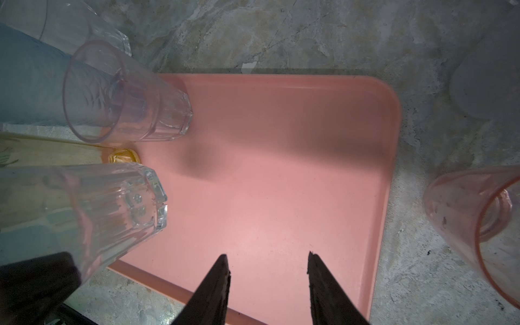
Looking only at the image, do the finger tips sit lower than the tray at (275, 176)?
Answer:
Yes.
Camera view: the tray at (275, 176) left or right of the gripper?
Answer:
In the photo, the tray is found to the right of the gripper.
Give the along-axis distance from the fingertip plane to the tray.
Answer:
The approach-axis offset between the TCP and the tray is 4.5 inches.
